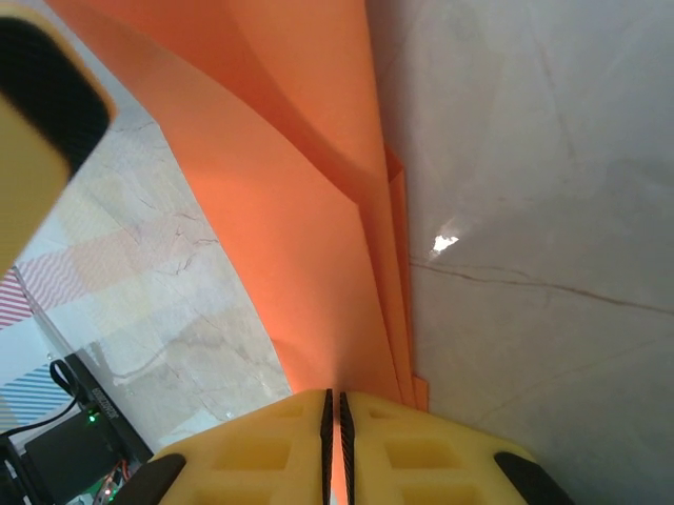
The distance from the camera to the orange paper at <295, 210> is 8 cm.
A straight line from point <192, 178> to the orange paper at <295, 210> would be 3 cm long.
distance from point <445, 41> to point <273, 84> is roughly 3 cm
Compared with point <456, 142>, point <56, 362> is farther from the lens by 36 cm.
